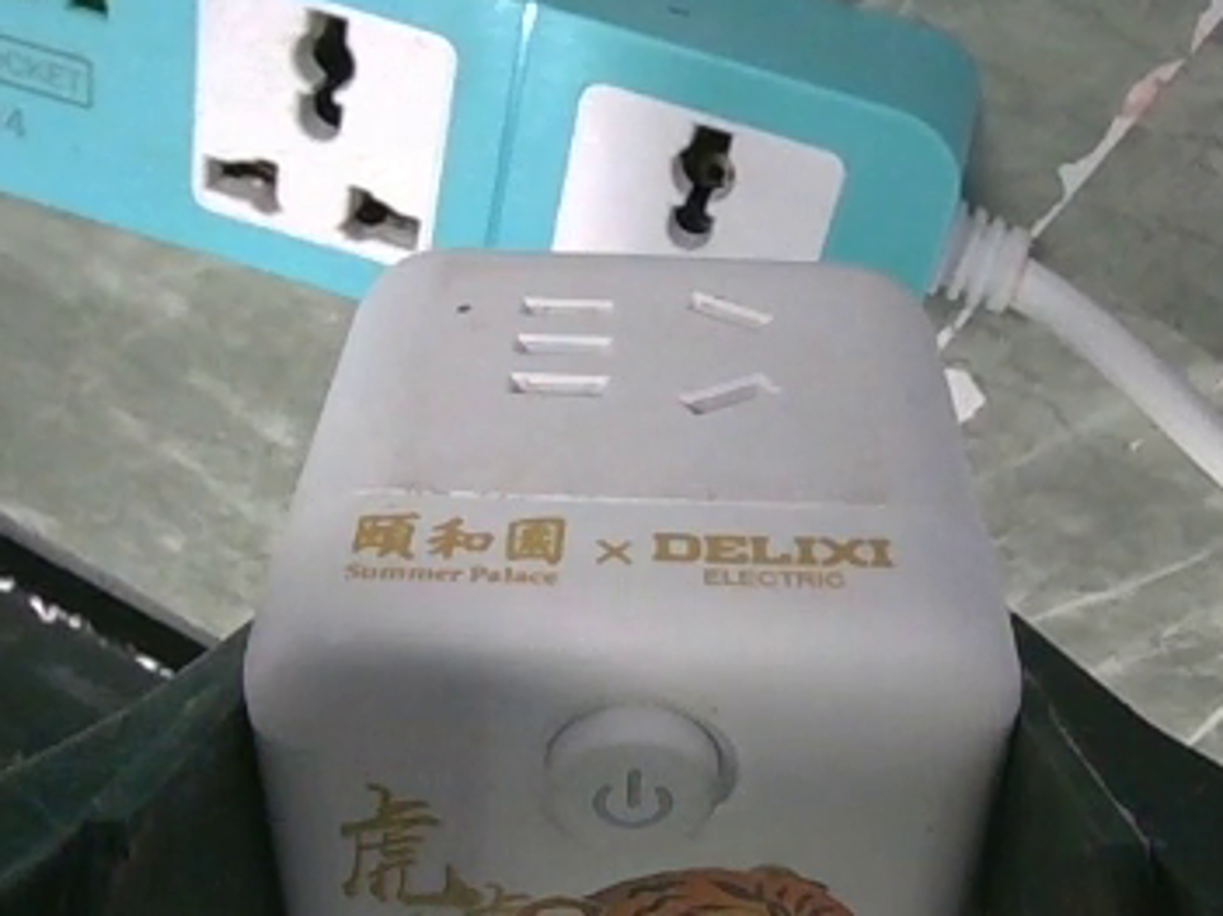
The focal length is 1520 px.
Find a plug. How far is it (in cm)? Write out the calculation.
Position in the image: (632, 666)
Opposite edges: (245, 666), (1015, 674)
Apparent size = √((1015 - 245)² + (674 - 666)²) = 770 px
Physical size ≈ 5.3 cm
Depth = focal length · physical size / apparent size = 1520 · 5.3 / 770 = 10.5 cm
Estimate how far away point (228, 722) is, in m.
0.105
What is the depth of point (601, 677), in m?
0.104
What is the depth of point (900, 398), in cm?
12.8
